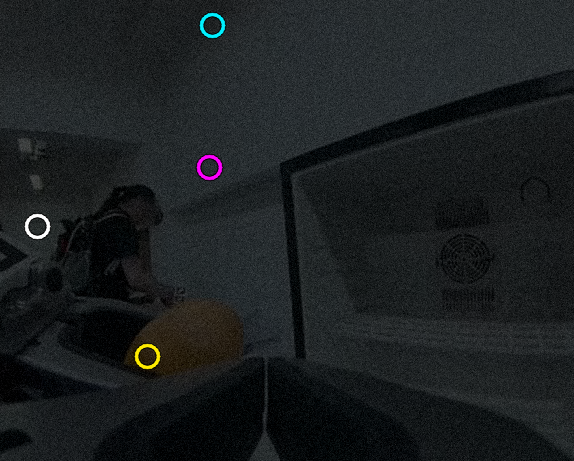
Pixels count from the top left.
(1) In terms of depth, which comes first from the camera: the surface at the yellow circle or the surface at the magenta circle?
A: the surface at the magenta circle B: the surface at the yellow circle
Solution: B
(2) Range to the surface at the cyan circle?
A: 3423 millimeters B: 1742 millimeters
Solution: B
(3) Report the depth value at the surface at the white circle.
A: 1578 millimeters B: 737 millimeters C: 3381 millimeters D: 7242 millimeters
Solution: C
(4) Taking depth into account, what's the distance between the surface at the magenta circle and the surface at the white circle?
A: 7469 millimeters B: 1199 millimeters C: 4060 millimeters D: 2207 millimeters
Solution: C
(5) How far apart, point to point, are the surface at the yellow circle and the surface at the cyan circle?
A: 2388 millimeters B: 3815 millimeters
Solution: A
